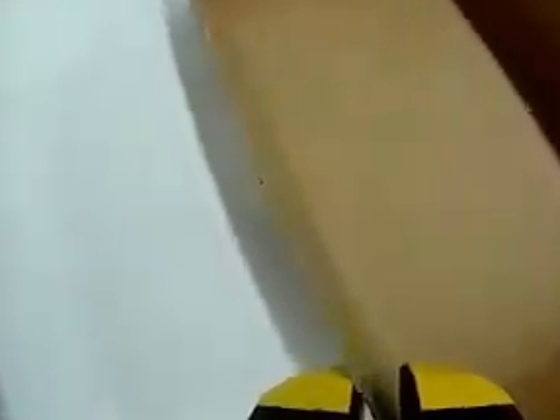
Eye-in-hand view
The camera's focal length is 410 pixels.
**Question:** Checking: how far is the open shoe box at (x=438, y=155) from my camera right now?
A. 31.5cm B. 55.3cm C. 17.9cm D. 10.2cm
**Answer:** C

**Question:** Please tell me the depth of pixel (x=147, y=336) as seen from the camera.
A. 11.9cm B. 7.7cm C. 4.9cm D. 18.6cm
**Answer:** D

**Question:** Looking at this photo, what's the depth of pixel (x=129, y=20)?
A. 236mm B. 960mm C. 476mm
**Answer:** A

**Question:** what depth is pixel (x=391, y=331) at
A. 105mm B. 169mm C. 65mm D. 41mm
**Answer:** B

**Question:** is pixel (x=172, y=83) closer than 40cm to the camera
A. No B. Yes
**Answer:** B

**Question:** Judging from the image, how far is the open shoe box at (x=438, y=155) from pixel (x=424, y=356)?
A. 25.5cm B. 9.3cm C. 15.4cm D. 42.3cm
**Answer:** B

